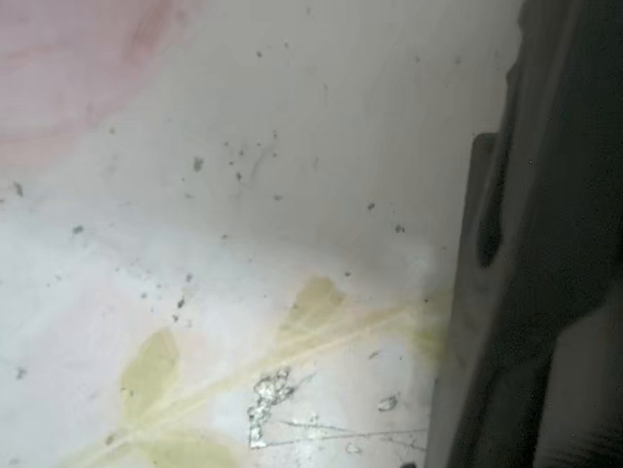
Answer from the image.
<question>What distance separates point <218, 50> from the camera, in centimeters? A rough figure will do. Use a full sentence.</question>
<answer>The depth of point <218, 50> is 12 cm.</answer>
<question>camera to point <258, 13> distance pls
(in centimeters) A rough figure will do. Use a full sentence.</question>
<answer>Point <258, 13> sits 12 cm from the camera.</answer>
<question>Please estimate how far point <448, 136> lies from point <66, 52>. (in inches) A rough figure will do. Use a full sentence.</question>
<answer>From point <448, 136> to point <66, 52> it is 4 in.</answer>
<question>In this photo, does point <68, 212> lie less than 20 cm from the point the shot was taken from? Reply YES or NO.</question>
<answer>YES.</answer>
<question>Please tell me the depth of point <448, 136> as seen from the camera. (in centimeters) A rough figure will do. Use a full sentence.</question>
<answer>The distance between the lens and point <448, 136> is 13 cm.</answer>
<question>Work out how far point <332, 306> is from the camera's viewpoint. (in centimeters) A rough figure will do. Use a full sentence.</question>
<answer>The z-distance from the camera to point <332, 306> is 14 cm.</answer>
